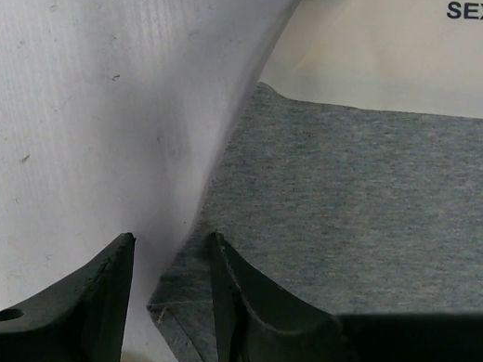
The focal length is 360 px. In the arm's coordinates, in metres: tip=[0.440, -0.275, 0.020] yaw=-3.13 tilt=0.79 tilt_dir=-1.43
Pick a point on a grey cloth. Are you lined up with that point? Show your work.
Grey cloth: at (352, 205)
Spot straight below the gripper: (174, 234)
Error right in the image ≈ 0.072 m
Error up in the image ≈ 0.013 m
Image right, in the arm's axes = (cos(yaw), sin(yaw)) = (cos(-3.13), sin(-3.13)) = (-1.000, -0.012)
Image up, in the arm's axes = (-sin(yaw), cos(yaw)) = (0.012, -1.000)
Move = error right × image right + error up × image up = 0.072 × (-1.000, -0.012) + 0.013 × (0.012, -1.000) = (-0.072, -0.014) m
Goal = tip + move = (0.440, -0.275) + (-0.072, -0.014) = (0.368, -0.289) m
Length of the move = √((-0.072)² + (-0.014)²) = 0.073 m
Lined up (within 0.02 m)? 0.073 ≥ 0.02, so no
